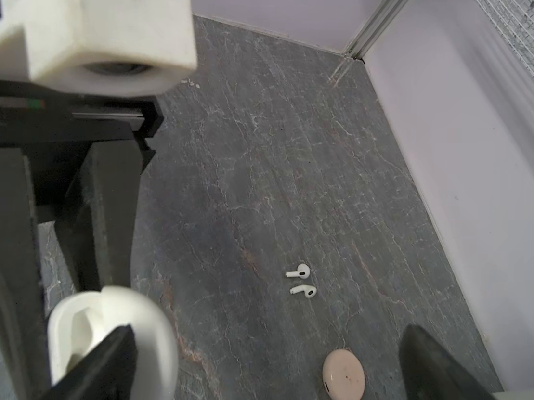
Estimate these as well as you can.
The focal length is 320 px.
Operator: How far does the TCP still need to travel forward to reach the level of the white earbud near (302, 273), in centimetres? Digits only.
Robot: 24.0
Operator: is the white earbud near (302, 273) left of the jaws
Answer yes or no.
Robot: No.
